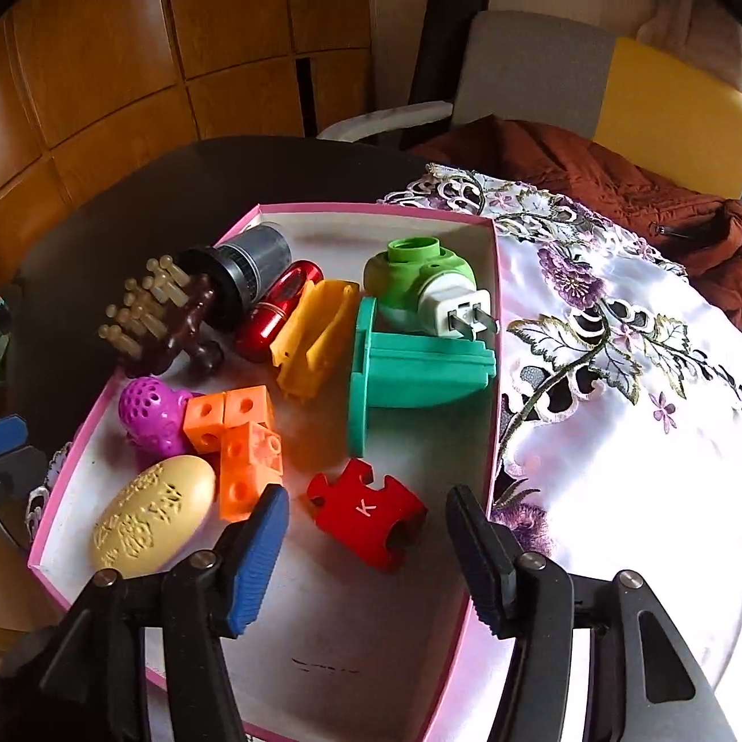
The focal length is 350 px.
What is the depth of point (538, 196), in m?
0.268
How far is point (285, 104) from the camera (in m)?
0.789
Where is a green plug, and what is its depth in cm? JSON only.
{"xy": [420, 280], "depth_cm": 15.0}
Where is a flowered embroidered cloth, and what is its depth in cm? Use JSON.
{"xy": [626, 400], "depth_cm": 16.1}
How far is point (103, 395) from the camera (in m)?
0.149
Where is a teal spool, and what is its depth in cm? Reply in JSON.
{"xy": [415, 377], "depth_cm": 13.7}
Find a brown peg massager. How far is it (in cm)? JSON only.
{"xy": [158, 326], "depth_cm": 13.3}
